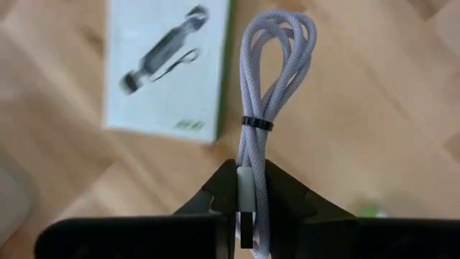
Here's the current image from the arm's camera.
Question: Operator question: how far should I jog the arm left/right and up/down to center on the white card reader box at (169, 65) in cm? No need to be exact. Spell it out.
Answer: Left by five centimetres; up by four centimetres.

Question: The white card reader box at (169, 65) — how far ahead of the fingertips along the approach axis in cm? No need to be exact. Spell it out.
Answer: Six centimetres.

